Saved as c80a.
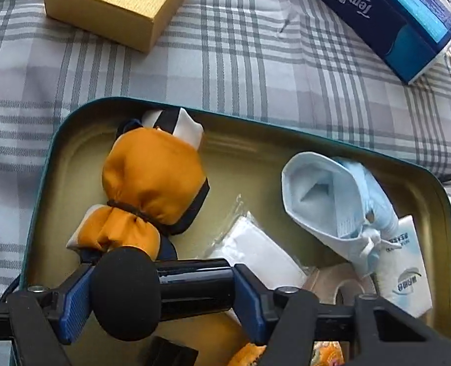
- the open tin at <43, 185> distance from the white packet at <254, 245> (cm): 12
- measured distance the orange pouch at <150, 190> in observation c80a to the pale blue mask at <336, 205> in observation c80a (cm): 12
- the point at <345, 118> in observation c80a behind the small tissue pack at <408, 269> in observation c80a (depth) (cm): 4
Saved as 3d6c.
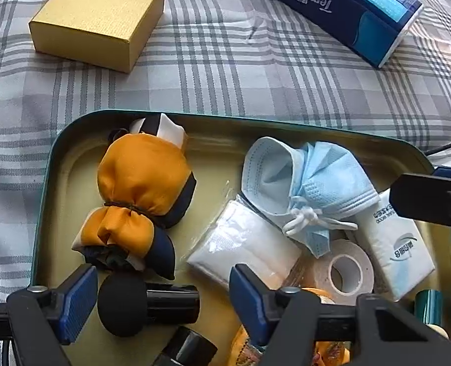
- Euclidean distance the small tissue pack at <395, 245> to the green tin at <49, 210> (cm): 24
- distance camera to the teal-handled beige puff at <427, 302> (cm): 25
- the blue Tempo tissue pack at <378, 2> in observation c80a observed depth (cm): 28
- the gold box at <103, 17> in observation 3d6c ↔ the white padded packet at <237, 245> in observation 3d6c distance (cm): 19
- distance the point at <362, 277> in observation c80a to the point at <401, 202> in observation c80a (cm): 9
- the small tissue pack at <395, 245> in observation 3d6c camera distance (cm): 25
